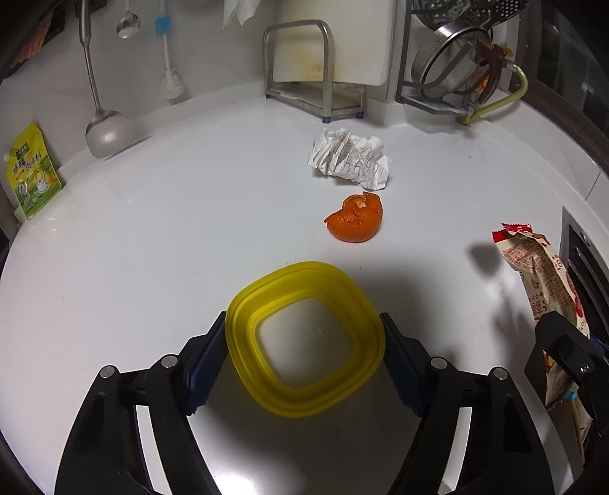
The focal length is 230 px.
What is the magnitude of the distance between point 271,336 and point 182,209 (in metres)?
0.144

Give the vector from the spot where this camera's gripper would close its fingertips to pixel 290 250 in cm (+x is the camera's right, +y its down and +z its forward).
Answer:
(-1.0, -3.8, 3.1)

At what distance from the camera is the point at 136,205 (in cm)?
19.9

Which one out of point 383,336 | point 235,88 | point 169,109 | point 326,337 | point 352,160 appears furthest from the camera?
point 235,88

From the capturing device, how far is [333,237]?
16.9 centimetres

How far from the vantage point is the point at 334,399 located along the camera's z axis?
0.090 meters

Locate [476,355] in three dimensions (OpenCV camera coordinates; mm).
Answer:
(111, 64, 109)

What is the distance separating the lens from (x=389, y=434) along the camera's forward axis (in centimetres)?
8.8

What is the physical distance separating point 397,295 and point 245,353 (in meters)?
0.098

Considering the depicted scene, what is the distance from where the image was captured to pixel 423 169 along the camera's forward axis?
238mm

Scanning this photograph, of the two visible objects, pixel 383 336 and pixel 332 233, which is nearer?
pixel 383 336

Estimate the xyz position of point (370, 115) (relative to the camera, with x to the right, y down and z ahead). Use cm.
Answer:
(10.9, -23.0, 32.6)

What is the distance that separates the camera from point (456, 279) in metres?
0.145

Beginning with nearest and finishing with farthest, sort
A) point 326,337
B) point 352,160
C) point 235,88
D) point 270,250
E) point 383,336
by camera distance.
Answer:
point 383,336, point 326,337, point 270,250, point 352,160, point 235,88

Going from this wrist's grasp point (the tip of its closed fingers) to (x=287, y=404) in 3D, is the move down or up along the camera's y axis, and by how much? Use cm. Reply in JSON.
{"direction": "down", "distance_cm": 3.1}

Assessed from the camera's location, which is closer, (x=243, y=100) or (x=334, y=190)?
(x=334, y=190)

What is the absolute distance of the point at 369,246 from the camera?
164 millimetres

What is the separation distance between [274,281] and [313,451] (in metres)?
0.094

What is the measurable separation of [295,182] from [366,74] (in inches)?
7.05

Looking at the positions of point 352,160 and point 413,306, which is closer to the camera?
point 413,306

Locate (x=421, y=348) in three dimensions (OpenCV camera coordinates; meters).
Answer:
(0.048, 0.038, 0.081)

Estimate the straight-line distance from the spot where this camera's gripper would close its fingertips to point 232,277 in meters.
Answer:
0.053

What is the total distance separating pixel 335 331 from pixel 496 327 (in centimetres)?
12.1

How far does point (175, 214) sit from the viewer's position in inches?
7.36

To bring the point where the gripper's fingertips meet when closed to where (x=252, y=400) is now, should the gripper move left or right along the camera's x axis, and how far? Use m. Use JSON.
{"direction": "left", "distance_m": 0.026}

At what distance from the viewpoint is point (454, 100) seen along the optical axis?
336mm

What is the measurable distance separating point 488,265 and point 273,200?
19.6 centimetres
